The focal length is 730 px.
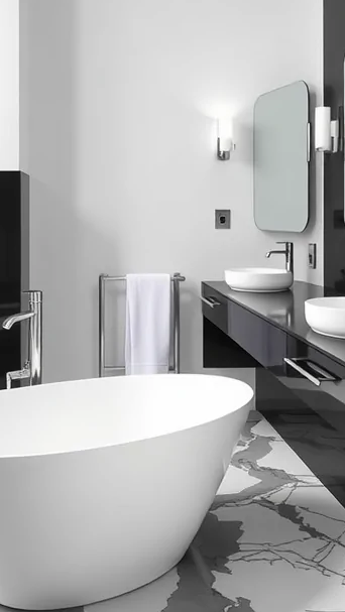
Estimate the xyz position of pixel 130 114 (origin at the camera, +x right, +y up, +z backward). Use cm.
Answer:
(-22, 102, -378)

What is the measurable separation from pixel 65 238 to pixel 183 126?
2.85ft

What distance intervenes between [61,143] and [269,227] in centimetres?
119

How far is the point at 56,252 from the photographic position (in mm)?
3832

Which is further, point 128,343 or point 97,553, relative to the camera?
point 128,343

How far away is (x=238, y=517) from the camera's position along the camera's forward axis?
110 inches

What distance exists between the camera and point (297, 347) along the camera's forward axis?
2331 millimetres

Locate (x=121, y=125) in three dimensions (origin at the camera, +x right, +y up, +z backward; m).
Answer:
(-0.27, 0.96, -3.79)

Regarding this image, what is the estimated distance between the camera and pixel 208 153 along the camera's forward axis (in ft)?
12.6

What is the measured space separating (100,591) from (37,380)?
892 mm

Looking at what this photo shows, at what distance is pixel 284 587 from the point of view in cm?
230

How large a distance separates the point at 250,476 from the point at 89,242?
1460 millimetres

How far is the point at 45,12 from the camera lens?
12.2 ft

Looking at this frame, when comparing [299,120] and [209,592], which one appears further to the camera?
[299,120]

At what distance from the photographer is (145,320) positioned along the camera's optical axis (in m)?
3.76

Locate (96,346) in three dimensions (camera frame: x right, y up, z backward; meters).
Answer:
(-0.41, -0.21, -3.92)

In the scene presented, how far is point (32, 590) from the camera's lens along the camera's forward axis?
2076 mm

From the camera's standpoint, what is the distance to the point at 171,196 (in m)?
3.85

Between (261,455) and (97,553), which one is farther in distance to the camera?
(261,455)

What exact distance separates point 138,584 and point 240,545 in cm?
46

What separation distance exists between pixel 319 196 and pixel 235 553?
78.4 inches
